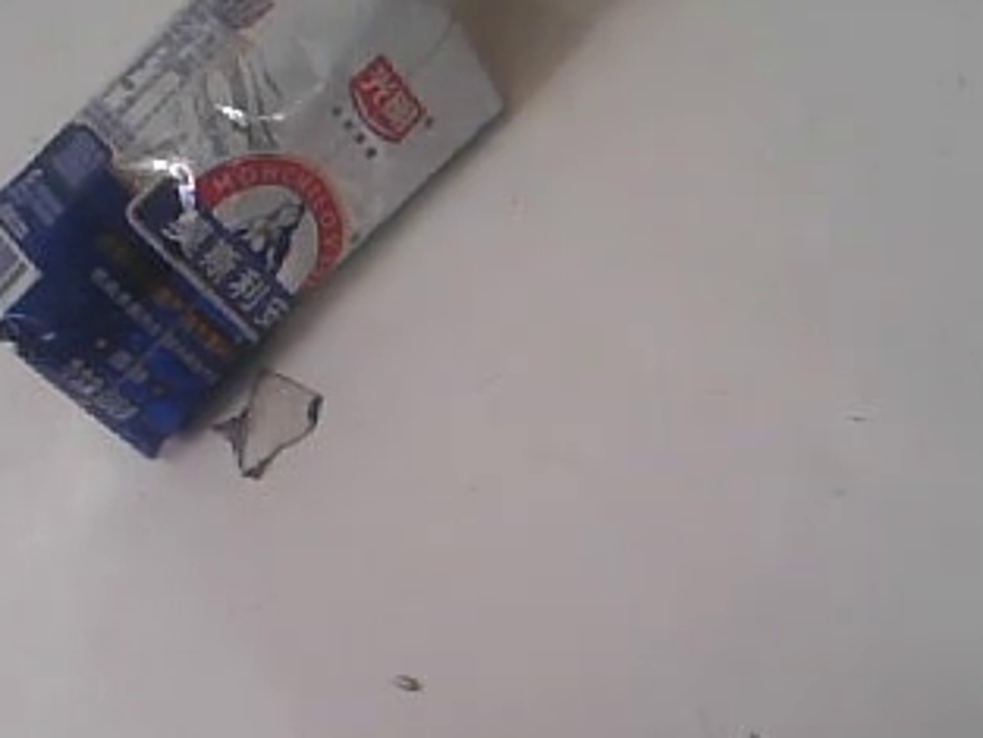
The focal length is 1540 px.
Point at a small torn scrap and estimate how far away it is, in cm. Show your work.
Position in the image: (284, 416)
Edges: (235, 454), (302, 388)
Apparent size = sqrt((302 - 235)**2 + (454 - 388)**2) = 94 px
Physical size ~ 1.8 cm
Depth = focal length * physical size / apparent size = 1540 * 1.8 / 94 = 29.5 cm
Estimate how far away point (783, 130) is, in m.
0.268
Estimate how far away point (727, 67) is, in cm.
28.1
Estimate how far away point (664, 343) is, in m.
0.260
